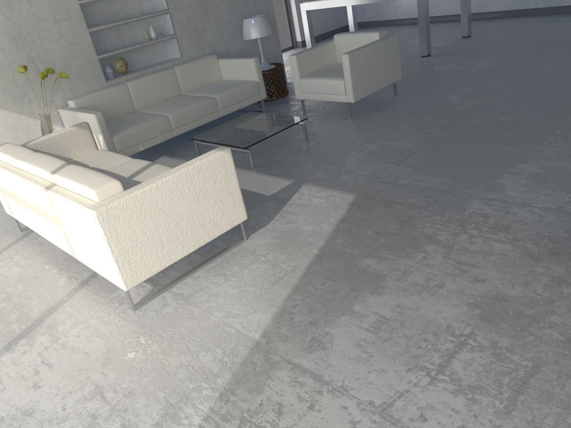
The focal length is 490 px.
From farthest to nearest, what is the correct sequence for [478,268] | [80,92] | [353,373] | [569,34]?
[569,34] > [80,92] > [478,268] > [353,373]

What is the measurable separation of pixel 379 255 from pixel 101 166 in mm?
2097

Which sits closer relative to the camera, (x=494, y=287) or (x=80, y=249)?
(x=494, y=287)

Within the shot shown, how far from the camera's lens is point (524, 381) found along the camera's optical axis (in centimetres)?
168

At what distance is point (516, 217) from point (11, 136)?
417cm

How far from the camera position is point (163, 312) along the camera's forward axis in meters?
2.43

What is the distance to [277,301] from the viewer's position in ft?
7.69

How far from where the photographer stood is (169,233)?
2.48m

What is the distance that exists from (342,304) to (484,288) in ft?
2.03

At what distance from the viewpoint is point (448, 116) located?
4190 mm

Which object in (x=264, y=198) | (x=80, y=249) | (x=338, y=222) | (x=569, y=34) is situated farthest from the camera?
(x=569, y=34)

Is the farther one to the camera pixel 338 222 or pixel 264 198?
pixel 264 198

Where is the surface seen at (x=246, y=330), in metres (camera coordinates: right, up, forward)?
(-0.17, -0.52, 2.20)

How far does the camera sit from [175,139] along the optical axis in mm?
5138

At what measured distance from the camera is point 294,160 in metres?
3.95

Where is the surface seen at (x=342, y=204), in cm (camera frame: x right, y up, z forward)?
(36, 6, 311)

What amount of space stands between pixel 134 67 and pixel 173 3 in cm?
80

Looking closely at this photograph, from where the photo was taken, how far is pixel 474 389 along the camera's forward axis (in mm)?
1692

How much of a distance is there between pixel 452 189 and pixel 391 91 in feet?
8.23

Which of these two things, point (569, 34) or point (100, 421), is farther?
point (569, 34)

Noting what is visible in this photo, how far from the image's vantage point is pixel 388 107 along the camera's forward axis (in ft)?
15.5

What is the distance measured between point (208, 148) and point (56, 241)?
1.99 meters

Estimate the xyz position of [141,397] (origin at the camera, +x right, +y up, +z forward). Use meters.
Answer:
(-0.57, -0.73, 1.95)
